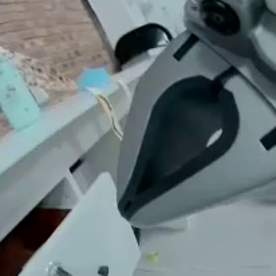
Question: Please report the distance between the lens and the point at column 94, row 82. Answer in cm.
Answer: 78.5cm.

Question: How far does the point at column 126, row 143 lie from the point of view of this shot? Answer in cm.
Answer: 13.4cm.

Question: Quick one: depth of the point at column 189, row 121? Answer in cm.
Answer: 14.2cm.

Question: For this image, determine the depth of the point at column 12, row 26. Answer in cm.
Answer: 89.4cm.

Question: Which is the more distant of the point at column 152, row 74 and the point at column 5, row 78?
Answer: The point at column 5, row 78.

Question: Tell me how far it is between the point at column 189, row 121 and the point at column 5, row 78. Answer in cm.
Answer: 38.1cm.

